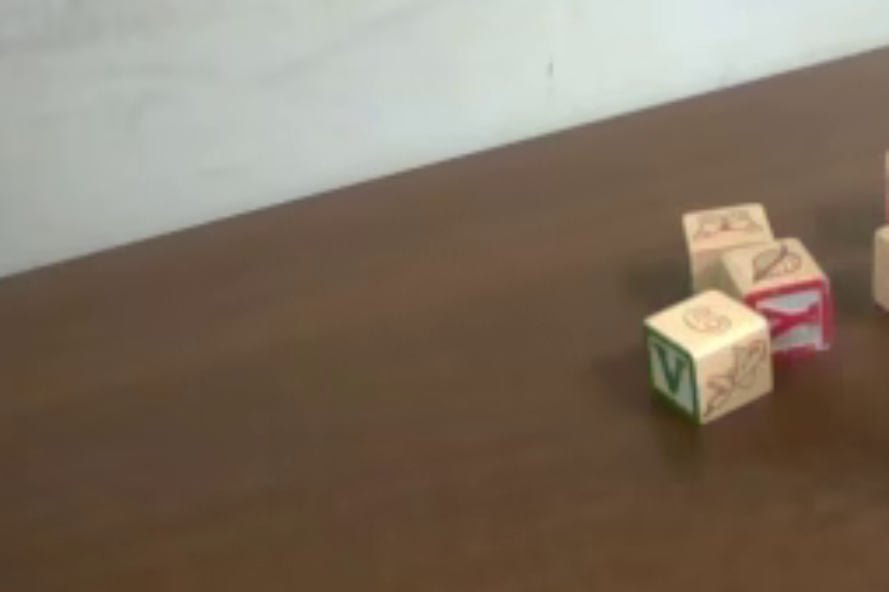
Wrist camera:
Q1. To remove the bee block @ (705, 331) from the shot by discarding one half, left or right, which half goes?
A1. Right.

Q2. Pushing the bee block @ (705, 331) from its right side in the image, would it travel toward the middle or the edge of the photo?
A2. The middle.

